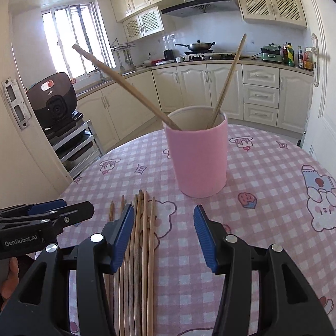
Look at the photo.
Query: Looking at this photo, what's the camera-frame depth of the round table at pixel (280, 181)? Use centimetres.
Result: approximately 21.0 cm
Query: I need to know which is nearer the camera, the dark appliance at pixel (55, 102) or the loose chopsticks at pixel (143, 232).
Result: the loose chopsticks
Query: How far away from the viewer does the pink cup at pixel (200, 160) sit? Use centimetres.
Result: approximately 18.2 cm
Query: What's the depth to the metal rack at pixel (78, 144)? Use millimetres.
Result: approximately 822 mm
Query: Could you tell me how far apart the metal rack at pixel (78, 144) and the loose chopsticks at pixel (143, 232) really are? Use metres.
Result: approximately 0.828 m
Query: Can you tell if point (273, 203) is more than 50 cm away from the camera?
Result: no
